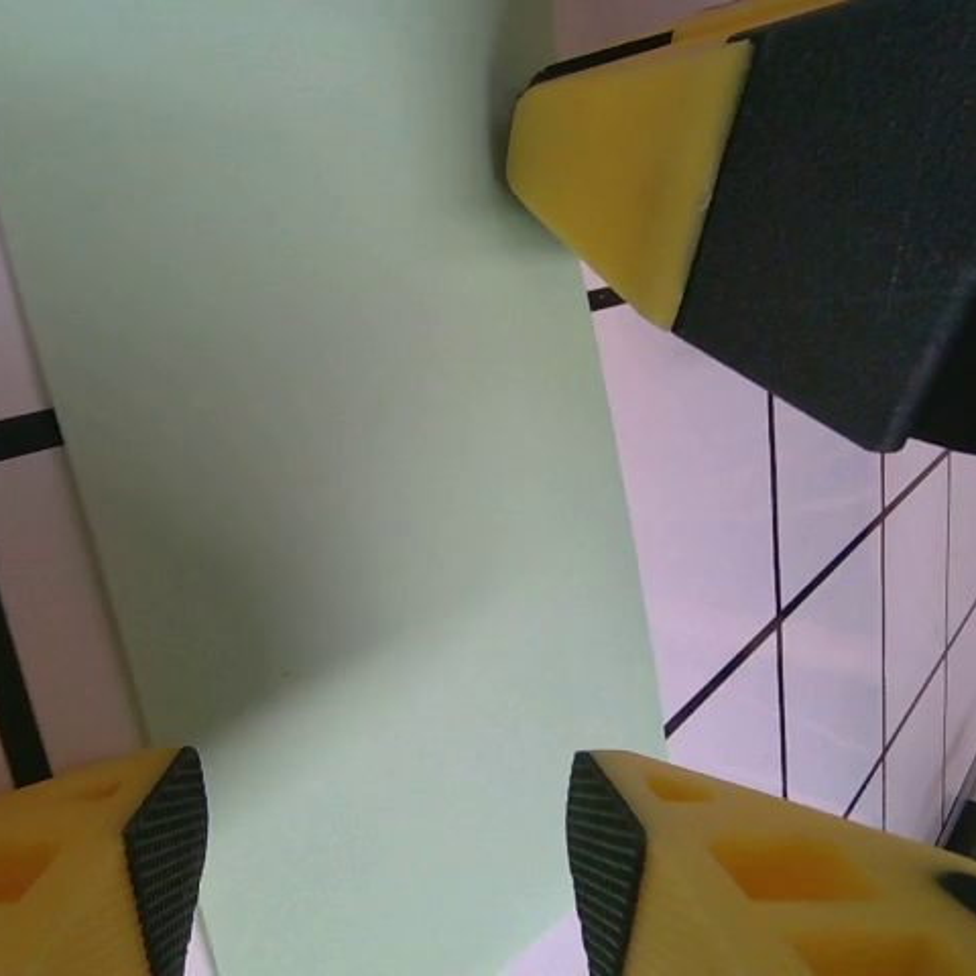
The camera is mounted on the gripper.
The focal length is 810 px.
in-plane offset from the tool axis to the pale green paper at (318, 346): left 0.4in, then up 1.6in
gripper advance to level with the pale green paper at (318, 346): 1.4in
